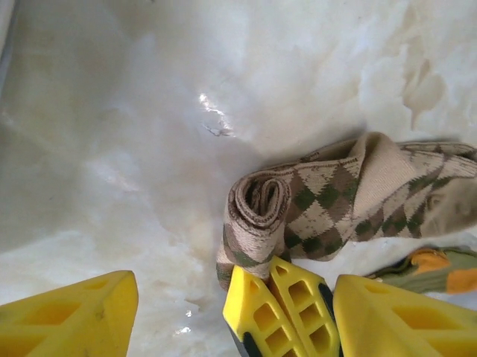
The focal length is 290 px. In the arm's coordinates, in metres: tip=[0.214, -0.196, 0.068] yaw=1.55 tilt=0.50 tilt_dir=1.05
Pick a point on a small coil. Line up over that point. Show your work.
Small coil: at (257, 204)
Where the gripper would land: (182, 183)
Offset right in the picture ~ 0.027 m
Offset up in the picture ~ -0.005 m
Picture right, in the arm's axes = (cos(yaw), sin(yaw)) = (cos(1.55), sin(1.55)) = (0.021, 1.000)
Picture up, in the arm's axes = (-sin(yaw), cos(yaw)) = (-1.000, 0.021)
Move = offset right * picture right + offset up * picture up = 0.027 * (0.021, 1.000) + (-0.005) * (-1.000, 0.021) = (0.006, 0.027) m
New position = tip + move = (0.214, -0.196) + (0.006, 0.027) = (0.220, -0.169) m
Length of the move = sqrt(0.006**2 + 0.027**2) = 0.028 m
Lined up already (within 0.02 m)? 0.028 >= 0.02, so no
